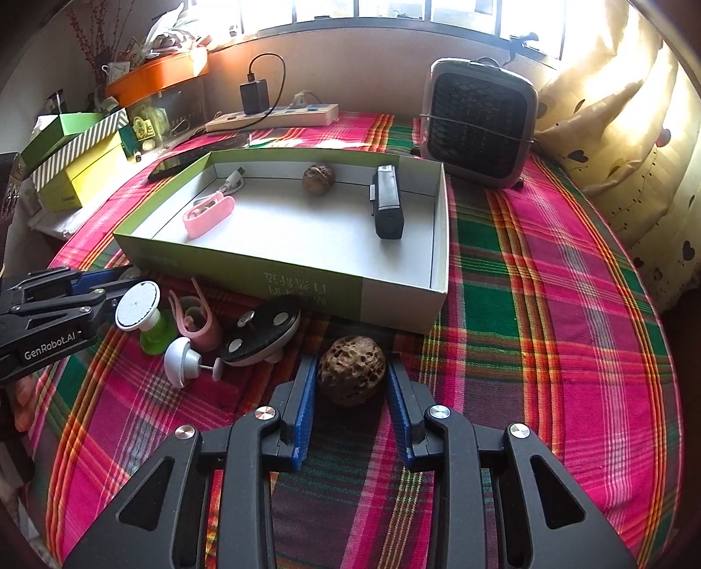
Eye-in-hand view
**Estimate how far pixel (288, 351) lies from pixel (538, 420) in the physical scene.**
0.138 m

**What's the range from the camera to pixel (412, 348)?**
0.135 m

**Work out how far pixel (288, 351) is from the camera's viewpoint.**
0.134 m

**Tell me the distance from the camera to pixel (539, 124).**
0.322 m

**Which has the larger depth value, pixel (538, 420) or pixel (246, 127)?**
Pixel (246, 127)

